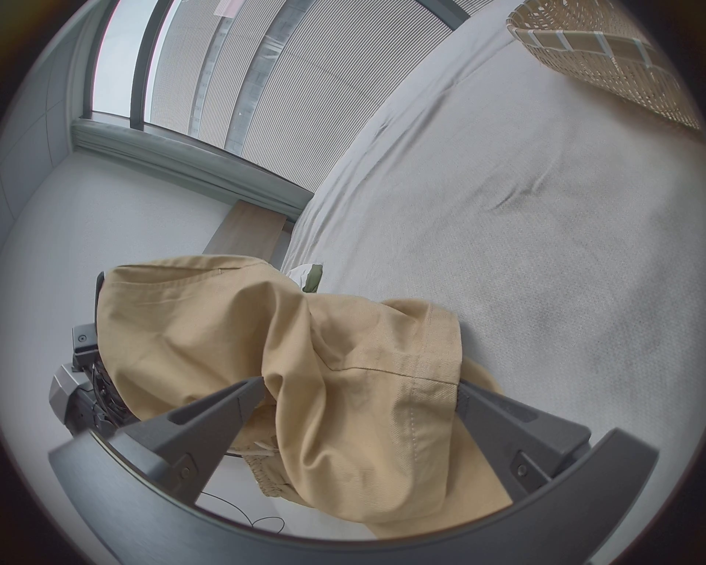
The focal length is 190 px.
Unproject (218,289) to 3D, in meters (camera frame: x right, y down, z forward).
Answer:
(-0.102, 0.005, 0.128)

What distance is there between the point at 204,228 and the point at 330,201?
961 mm

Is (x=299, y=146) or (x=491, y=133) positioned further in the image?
(x=299, y=146)

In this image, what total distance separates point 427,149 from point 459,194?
0.130m

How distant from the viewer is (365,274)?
280 millimetres

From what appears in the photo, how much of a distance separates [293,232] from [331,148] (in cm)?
59.8

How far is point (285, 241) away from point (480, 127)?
136.7 cm

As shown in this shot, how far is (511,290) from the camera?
10.5cm

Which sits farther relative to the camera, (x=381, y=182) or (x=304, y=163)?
(x=304, y=163)

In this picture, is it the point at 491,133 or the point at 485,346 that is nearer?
the point at 485,346

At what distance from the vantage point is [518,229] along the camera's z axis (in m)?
0.109

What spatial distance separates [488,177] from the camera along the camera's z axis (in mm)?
140

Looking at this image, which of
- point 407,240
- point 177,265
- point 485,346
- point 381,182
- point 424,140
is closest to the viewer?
point 485,346

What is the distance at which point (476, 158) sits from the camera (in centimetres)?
15.6

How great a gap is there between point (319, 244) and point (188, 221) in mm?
1100

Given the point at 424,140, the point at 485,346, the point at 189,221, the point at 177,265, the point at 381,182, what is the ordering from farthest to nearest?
the point at 189,221 → the point at 381,182 → the point at 424,140 → the point at 177,265 → the point at 485,346

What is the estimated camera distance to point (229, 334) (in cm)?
10.8

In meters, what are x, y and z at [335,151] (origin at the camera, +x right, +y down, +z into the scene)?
(-0.107, -0.826, 1.053)

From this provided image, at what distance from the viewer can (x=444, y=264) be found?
16.4cm

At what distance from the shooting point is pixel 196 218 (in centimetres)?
102.2

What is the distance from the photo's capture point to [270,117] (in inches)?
33.91

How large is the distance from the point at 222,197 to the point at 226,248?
490 millimetres

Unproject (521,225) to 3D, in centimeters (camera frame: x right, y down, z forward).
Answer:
(12.3, -4.2, 10.7)
